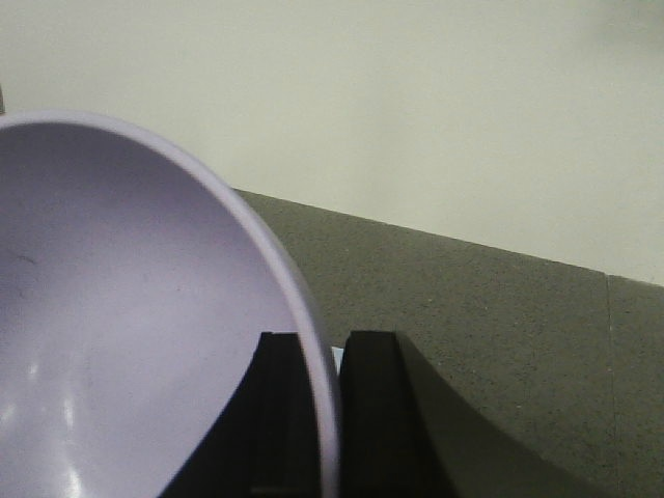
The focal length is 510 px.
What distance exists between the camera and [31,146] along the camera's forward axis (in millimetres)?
116

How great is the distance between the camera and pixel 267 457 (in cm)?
7.2

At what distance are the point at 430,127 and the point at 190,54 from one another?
13.81 inches

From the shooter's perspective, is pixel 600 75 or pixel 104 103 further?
pixel 104 103

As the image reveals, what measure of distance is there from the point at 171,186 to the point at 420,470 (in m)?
0.084

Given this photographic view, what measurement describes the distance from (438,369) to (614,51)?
36.3cm

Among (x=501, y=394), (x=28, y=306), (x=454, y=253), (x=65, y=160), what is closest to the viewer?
(x=65, y=160)

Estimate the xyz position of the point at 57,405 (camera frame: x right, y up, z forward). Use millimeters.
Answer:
(-82, -51, 153)

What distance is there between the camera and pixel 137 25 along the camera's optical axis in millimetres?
730

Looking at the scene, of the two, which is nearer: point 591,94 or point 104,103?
point 591,94

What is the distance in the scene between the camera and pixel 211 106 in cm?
74.5

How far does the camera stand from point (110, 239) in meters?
0.141

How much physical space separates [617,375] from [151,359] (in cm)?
47.6

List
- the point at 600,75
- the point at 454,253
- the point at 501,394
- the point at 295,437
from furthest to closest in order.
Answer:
the point at 454,253, the point at 600,75, the point at 501,394, the point at 295,437

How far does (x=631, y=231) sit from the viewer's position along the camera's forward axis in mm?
595

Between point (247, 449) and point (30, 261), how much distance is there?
0.343ft

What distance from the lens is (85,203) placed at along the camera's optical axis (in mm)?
133

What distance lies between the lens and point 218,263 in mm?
135

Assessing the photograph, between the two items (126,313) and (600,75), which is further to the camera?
(600,75)

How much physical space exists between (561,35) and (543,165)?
14.2cm

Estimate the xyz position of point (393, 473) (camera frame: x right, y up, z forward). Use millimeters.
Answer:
(8, -33, 71)

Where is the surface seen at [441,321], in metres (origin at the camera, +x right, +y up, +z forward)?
(0.114, -0.095, 0.546)

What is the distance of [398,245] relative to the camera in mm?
671
